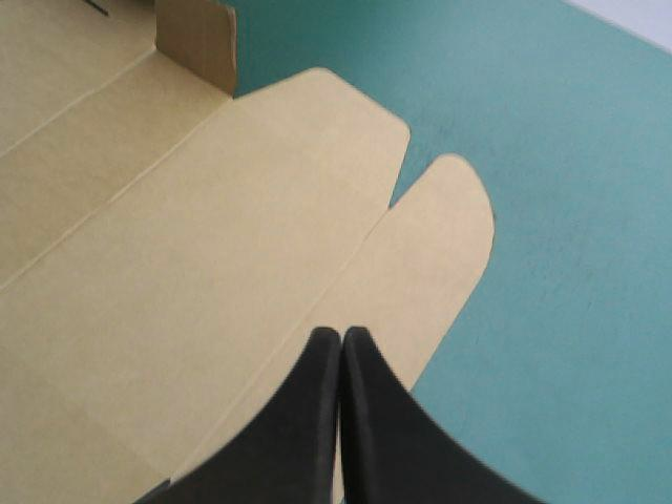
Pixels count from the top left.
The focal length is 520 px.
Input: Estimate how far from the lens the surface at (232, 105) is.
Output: approx. 20 inches
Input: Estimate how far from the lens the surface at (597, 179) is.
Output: approx. 21 inches
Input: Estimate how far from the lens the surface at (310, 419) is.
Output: approx. 3 inches
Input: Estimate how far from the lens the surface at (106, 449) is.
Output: approx. 14 inches
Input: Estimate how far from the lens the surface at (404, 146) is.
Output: approx. 20 inches
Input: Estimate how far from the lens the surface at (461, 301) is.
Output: approx. 17 inches
